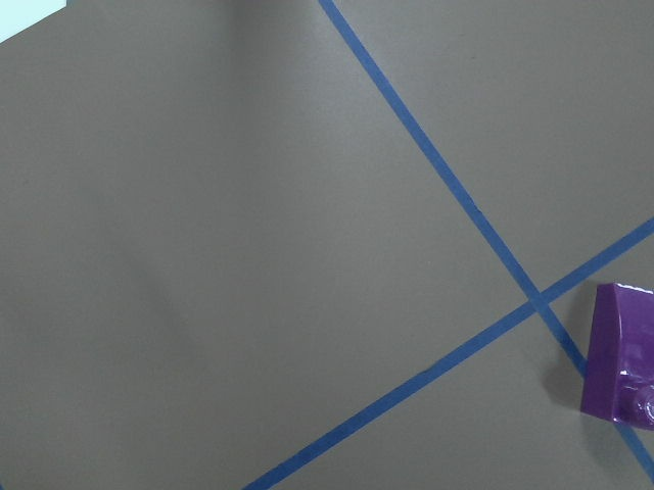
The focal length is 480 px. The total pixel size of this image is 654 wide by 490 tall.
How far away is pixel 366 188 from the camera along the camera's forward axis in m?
0.366

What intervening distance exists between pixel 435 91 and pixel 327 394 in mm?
248

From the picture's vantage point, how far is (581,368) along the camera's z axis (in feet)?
1.137

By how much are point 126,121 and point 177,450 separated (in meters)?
0.251

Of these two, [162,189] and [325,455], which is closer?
[325,455]

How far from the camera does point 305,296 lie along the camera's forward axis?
1.161 feet

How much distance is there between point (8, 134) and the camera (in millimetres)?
371

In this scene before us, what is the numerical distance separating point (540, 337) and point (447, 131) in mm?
171

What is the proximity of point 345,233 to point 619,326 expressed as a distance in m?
0.200

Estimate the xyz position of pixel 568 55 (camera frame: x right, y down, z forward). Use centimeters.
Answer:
(19.5, -15.5, 38.2)

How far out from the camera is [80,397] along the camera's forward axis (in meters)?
0.343

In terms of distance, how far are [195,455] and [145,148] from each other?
0.763 ft

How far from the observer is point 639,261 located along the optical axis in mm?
358

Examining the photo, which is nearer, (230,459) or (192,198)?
(230,459)

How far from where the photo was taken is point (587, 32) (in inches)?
15.18

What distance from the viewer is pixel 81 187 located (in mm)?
365

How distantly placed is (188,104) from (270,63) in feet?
0.239

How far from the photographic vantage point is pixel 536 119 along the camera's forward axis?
37.4 centimetres

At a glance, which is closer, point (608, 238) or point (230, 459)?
point (230, 459)

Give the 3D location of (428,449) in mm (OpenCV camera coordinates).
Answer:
(72, 144, 338)

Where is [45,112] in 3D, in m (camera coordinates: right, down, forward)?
(-0.223, -0.107, 0.374)
